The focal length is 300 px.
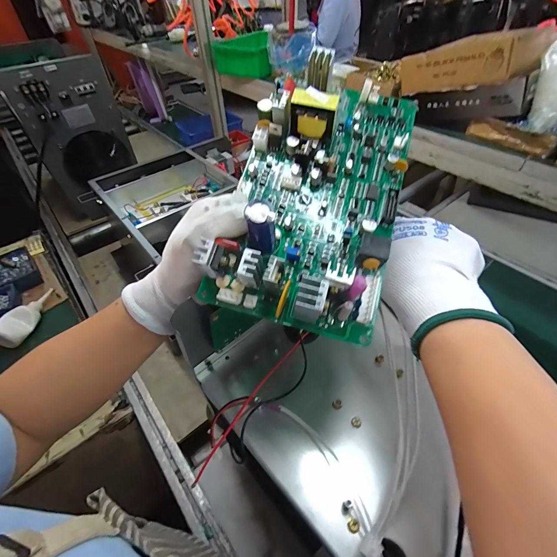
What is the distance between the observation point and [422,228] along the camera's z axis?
0.253m

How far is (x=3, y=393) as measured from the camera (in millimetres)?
276

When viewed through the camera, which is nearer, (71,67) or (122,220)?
(122,220)

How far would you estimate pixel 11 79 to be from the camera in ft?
2.715

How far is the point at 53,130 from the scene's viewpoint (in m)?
0.924

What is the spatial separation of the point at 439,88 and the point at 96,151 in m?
1.027

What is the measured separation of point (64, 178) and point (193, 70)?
653 millimetres

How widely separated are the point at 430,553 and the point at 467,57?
0.636m

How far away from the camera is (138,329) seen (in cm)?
27.0

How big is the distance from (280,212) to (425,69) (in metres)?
0.511

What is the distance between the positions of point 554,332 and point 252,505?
2.512ft

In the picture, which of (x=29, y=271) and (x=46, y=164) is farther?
(x=46, y=164)

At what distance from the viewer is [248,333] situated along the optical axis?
36.2cm

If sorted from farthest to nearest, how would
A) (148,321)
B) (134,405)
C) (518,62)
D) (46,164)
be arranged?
(46,164), (134,405), (518,62), (148,321)

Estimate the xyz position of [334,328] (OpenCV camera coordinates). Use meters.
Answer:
(0.036, 0.033, 0.199)

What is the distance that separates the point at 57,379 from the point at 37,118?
95.7 cm

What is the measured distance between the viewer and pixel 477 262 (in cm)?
24.1

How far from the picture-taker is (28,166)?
1.570 meters

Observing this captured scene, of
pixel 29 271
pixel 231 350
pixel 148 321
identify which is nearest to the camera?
pixel 148 321

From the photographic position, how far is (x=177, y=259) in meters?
0.221

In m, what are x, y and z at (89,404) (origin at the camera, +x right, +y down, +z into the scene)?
(-0.181, 0.121, 0.292)

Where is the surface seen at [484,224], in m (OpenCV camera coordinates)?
(0.743, -0.195, 1.099)

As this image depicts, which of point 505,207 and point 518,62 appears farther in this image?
point 505,207
